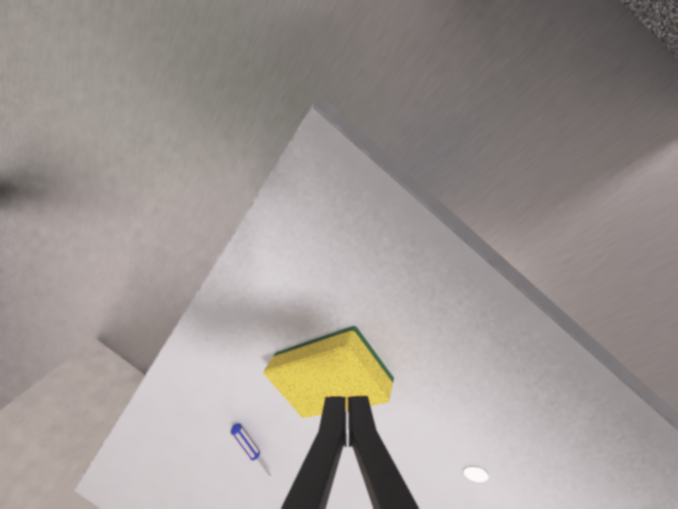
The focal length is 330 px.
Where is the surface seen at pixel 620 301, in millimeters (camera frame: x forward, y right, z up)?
(942, 798, -132)

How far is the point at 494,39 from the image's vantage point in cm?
74.8

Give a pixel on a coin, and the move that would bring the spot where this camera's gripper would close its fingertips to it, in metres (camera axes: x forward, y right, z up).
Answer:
[476, 473], offset (0.174, 0.140, -0.152)

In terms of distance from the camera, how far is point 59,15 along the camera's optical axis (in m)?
1.04

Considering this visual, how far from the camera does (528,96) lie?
0.78 meters

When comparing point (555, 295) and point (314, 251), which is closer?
point (314, 251)

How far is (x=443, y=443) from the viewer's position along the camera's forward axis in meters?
0.35

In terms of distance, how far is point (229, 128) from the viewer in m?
1.05

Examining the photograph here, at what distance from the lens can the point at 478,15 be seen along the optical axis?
2.418 ft

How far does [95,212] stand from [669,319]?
2.07 m

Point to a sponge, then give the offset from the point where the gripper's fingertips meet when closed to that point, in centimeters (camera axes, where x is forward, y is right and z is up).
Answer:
[330, 371], offset (12.5, -1.2, -2.7)

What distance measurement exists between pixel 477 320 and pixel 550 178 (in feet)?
2.52

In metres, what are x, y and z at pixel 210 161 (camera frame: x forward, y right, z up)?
(1.134, -0.440, 0.317)

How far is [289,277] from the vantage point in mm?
301

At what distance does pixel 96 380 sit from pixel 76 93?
149.8 centimetres

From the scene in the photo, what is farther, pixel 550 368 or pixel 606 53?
pixel 606 53

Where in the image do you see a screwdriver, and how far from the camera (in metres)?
[247, 444], 0.451 metres

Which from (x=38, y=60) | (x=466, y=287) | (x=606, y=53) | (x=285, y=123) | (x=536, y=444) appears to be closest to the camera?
(x=466, y=287)

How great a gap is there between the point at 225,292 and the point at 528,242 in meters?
0.89

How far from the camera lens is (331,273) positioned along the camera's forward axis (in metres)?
0.28
